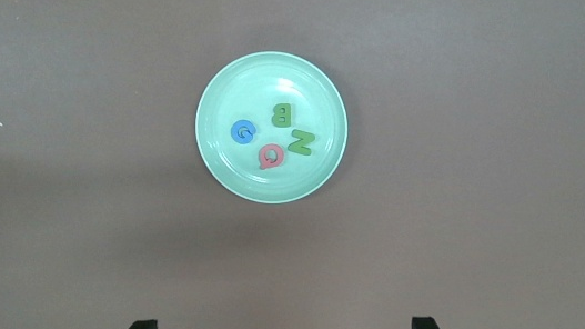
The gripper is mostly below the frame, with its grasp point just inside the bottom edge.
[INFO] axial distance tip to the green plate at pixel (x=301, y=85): 0.424 m
